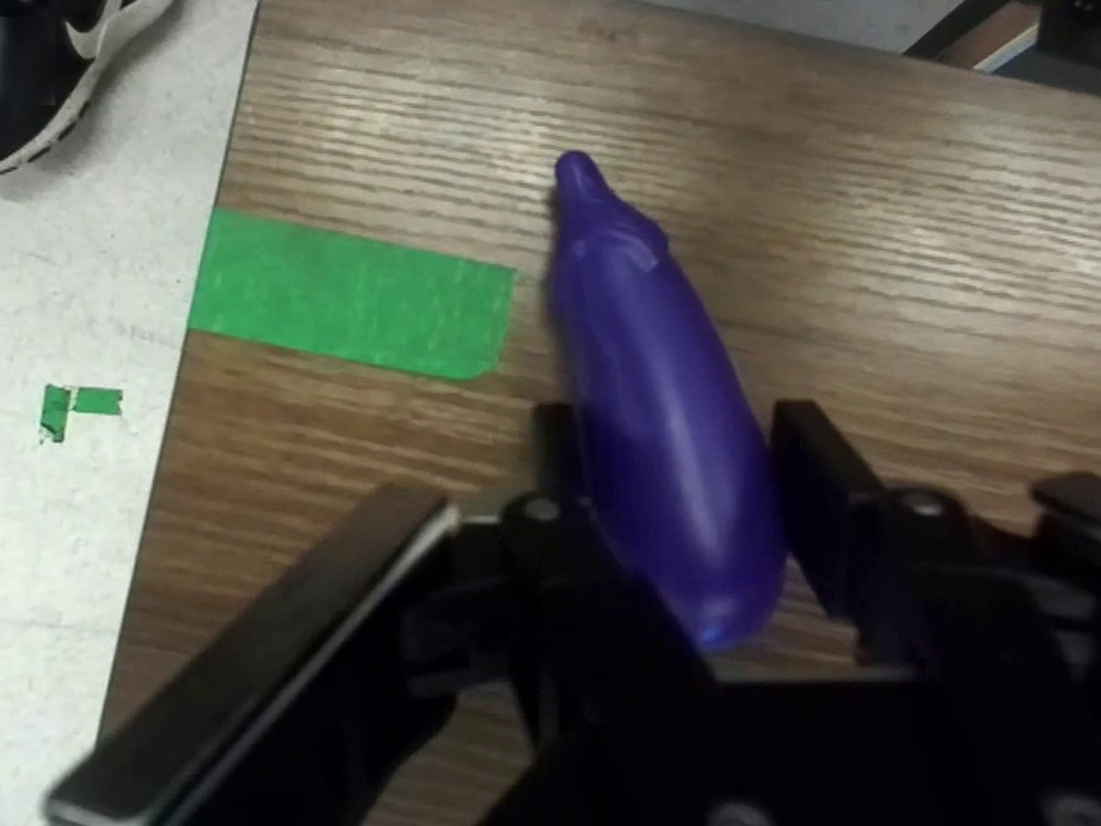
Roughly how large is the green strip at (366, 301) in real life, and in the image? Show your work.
Real span ≈ 6.3 cm
Endpoints: (200, 268), (506, 330)
Span in the image = √((506 − 200)² + (330 − 268)²) = 312 px
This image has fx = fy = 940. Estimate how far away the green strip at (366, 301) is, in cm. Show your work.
Depth = focal length × real span / span in the image = 940 × 6.3 / 312 = 19.0 cm
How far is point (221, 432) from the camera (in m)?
0.190
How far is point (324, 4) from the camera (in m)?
0.192
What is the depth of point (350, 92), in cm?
19.1
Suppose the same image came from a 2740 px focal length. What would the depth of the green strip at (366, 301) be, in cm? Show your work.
Depth = focal length × real span / span in the image = 2740 × 6.3 / 312 = 55.3 cm
